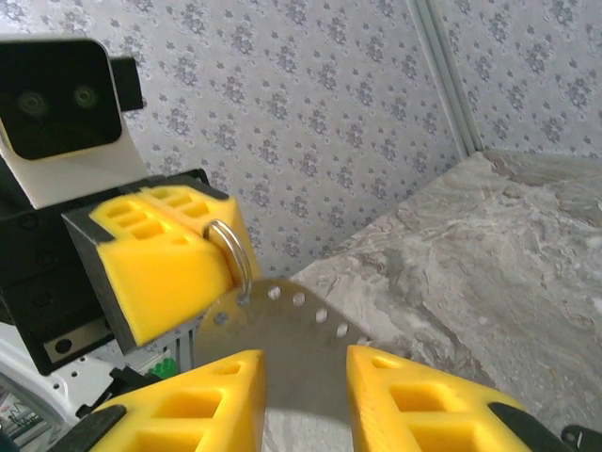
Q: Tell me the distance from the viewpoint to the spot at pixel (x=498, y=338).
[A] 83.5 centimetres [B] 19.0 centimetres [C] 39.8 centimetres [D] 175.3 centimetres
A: C
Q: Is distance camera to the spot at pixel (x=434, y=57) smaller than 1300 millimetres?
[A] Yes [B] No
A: A
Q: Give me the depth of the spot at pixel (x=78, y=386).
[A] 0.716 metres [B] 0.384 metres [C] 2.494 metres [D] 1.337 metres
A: B
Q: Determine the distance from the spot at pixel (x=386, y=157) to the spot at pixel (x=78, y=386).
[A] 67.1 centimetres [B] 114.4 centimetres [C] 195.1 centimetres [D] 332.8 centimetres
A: A
